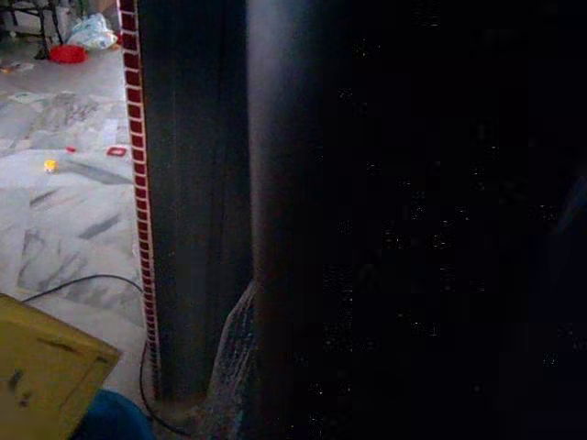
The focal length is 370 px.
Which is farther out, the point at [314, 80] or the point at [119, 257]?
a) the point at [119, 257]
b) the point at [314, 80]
a
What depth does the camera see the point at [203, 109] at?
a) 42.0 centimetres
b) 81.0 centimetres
a
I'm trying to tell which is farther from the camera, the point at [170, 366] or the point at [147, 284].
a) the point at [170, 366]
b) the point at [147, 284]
a
